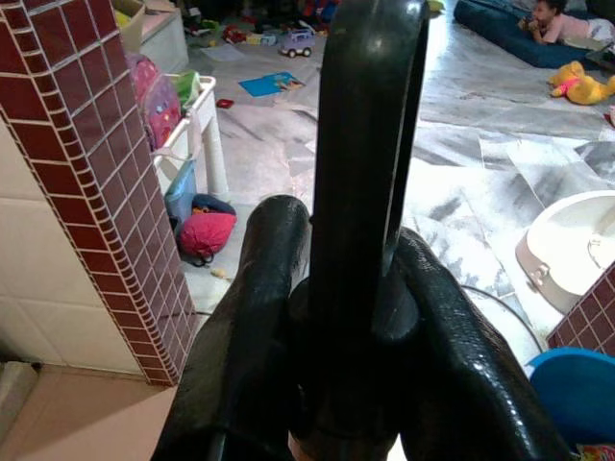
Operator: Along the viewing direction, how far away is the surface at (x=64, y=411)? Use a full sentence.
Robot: The z-distance from the camera to the surface at (x=64, y=411) is 77.5cm.
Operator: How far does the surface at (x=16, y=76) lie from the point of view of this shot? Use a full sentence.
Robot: Measured from the camera, the surface at (x=16, y=76) is 38.0cm away.
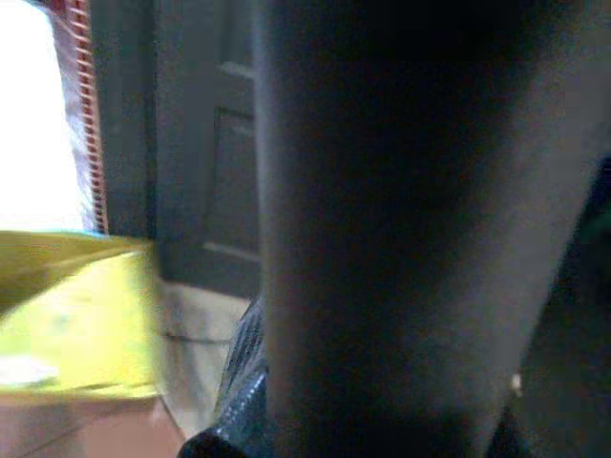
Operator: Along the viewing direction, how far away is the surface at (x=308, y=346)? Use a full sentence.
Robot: The z-distance from the camera to the surface at (x=308, y=346) is 6.1cm.
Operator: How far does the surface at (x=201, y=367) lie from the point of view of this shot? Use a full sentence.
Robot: Measured from the camera, the surface at (x=201, y=367) is 84.4cm away.
